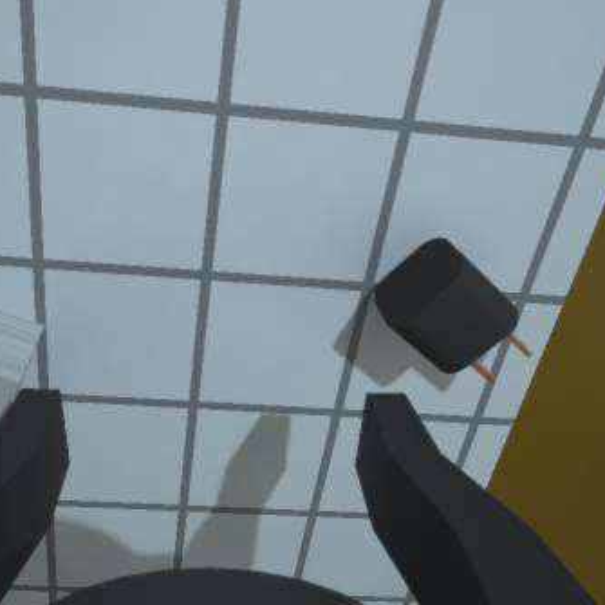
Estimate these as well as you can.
Tell me the along-axis distance from the gripper's tips to the charger.
17 millimeters
The distance from the gripper fingertips to the point at (533, 221) is what?
[A] 107 millimeters
[B] 166 millimeters
[C] 404 millimeters
[D] 259 millimeters
[A]
What two moves in the plane normal to the approach direction would put the TCP in line with the charger?
[A] left by 59 millimeters / up by 25 millimeters
[B] right by 59 millimeters / up by 25 millimeters
[C] right by 59 millimeters / down by 25 millimeters
[D] left by 59 millimeters / down by 25 millimeters
[B]
Gripper aimed at the point at (325, 372), within 17 millimeters?
[A] No
[B] Yes
[A]
Along the approach direction, how far is the point at (325, 372) past the fingertips?
[A] 63 millimeters
[B] 26 millimeters
[C] 99 millimeters
[D] 40 millimeters
[D]
